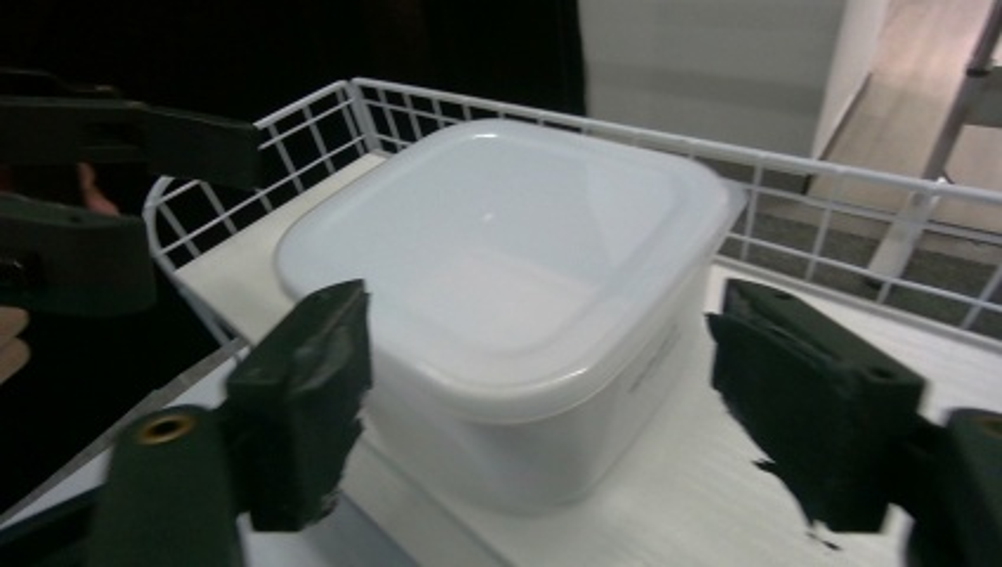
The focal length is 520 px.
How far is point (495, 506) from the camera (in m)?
0.158
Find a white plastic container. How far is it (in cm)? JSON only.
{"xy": [528, 237], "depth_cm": 15.5}
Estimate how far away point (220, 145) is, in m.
0.192
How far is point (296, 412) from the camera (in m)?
0.066
